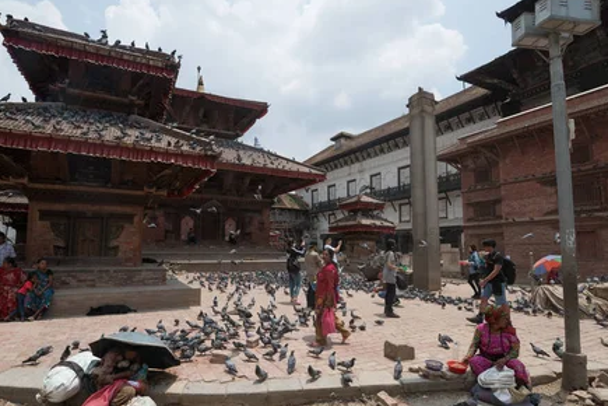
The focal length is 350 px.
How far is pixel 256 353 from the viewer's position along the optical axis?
5.28 meters

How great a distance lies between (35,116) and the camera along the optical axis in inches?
311

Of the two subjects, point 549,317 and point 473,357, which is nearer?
point 473,357

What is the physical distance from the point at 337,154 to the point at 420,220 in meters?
27.4

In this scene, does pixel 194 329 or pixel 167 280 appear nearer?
pixel 194 329

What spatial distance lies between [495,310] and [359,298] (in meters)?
7.55

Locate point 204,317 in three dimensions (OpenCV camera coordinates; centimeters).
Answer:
(-195, 222, 647)

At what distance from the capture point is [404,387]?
4.22m

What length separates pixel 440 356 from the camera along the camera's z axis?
543 centimetres

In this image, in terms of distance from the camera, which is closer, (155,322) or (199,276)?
(155,322)

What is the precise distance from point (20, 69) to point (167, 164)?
5.77m

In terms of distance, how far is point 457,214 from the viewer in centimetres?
2952

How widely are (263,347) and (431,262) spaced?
925 centimetres

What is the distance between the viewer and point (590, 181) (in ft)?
59.9

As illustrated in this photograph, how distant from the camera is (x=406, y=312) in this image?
9116mm

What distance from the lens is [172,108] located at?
802 inches

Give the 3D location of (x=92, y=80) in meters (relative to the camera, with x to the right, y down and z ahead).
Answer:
(-6.36, -3.67, 9.97)

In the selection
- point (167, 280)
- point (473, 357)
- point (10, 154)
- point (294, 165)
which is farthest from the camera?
point (294, 165)

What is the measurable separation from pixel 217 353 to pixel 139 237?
5.68 m

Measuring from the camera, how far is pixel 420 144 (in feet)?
45.8

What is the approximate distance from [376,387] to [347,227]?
65.5ft

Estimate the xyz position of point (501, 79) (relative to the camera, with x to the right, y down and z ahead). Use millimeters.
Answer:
(12806, -8092, 24475)

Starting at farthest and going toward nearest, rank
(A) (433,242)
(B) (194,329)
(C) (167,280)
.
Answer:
1. (A) (433,242)
2. (C) (167,280)
3. (B) (194,329)
